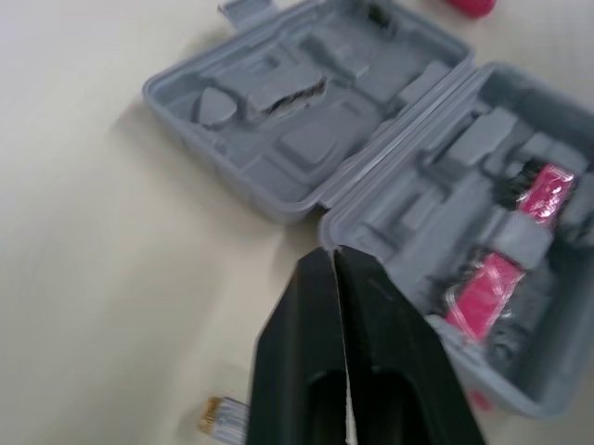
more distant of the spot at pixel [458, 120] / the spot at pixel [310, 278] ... The spot at pixel [458, 120].
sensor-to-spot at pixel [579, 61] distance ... 12.1 inches.
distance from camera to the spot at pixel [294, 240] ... 7.5 inches.
